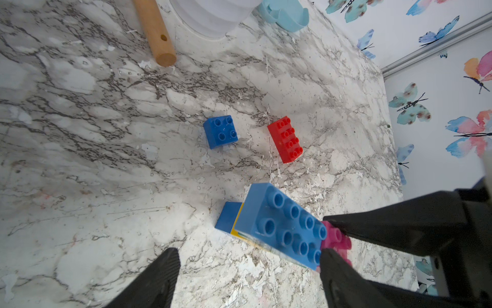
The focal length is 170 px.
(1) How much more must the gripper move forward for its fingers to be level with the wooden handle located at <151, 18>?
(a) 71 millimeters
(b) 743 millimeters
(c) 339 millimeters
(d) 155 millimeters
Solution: (d) 155 millimeters
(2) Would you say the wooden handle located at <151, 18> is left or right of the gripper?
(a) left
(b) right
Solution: (a) left
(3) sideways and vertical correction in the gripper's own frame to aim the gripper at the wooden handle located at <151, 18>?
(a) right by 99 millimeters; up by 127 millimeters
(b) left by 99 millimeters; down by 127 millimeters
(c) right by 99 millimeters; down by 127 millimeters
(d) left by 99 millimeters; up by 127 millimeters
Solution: (d) left by 99 millimeters; up by 127 millimeters
